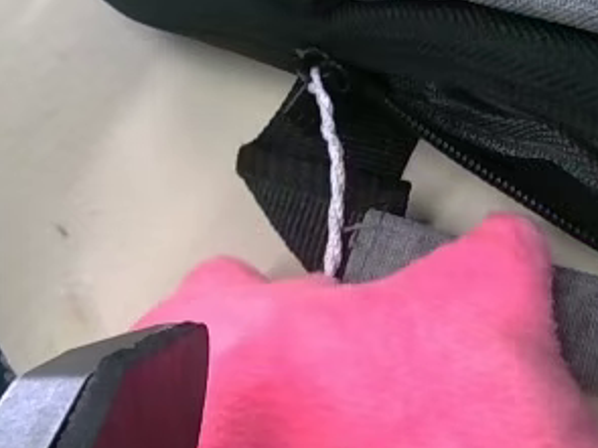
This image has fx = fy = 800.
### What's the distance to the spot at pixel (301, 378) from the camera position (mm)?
Roughly 121 millimeters.

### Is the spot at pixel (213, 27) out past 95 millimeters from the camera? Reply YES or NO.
YES.

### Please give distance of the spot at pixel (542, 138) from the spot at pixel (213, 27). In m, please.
Best guess: 0.101 meters.

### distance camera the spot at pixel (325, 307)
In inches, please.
Somewhere near 5.4 inches.

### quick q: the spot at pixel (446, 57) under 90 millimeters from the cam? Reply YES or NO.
NO.

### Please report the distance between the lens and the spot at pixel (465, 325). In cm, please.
It's 12.5 centimeters away.

